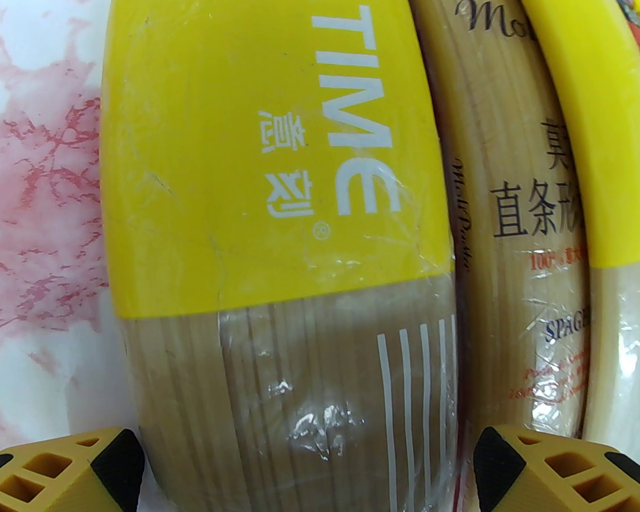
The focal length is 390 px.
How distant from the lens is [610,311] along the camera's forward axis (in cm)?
8.5

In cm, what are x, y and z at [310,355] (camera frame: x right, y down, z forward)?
(-0.2, 2.0, 7.6)

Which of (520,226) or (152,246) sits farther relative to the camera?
(520,226)

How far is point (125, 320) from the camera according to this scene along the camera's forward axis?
0.073m

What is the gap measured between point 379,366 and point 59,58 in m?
0.122

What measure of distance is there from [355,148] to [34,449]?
10.3 cm

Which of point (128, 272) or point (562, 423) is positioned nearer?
point (128, 272)

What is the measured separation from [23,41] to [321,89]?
3.93 inches

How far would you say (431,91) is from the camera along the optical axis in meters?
0.100

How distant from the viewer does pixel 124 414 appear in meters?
0.089

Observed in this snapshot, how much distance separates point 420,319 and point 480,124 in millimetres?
53

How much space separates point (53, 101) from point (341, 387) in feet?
0.353

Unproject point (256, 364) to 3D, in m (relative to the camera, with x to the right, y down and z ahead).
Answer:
(-0.012, 0.021, 0.074)

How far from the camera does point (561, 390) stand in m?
0.091

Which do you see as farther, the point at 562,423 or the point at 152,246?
the point at 562,423

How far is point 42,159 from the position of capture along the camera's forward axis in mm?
83

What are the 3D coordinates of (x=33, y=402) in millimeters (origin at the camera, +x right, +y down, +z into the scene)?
(-82, 42, 82)

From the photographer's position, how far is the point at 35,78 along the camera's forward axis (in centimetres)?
8.1

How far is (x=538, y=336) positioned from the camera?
9.0 centimetres

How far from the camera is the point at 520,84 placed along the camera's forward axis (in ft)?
0.287
